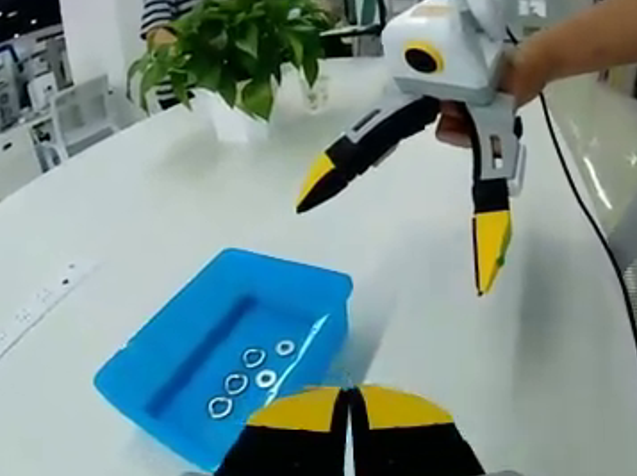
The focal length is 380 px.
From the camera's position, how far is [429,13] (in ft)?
0.64

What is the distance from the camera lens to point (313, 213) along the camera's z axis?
0.47m

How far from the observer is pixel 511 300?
0.971ft

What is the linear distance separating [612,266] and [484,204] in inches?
8.80

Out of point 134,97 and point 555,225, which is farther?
point 134,97

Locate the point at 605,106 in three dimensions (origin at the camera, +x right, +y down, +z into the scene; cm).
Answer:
(355.6, -161.1, 346.6)

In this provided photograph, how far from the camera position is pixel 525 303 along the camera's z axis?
289 mm

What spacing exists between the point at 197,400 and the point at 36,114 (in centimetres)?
292.3

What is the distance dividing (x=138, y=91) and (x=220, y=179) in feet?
0.78

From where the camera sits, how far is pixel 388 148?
27.1cm

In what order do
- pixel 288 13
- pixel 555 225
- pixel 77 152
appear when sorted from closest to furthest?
1. pixel 555 225
2. pixel 288 13
3. pixel 77 152

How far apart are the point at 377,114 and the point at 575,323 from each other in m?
0.24

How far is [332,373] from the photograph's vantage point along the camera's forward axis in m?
0.27

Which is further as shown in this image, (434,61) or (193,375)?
(193,375)

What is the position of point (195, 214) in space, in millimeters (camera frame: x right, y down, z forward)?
(-170, -30, 500)

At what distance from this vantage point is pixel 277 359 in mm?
279

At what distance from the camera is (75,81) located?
2857 millimetres

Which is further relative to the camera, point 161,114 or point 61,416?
point 161,114

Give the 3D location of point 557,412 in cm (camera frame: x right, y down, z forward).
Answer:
(15.9, 12.2, 19.8)

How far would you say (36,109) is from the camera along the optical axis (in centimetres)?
235.6

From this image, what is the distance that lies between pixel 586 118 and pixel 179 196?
4170mm

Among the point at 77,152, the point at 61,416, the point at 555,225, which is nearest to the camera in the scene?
the point at 61,416

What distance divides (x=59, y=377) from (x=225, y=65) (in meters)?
0.53
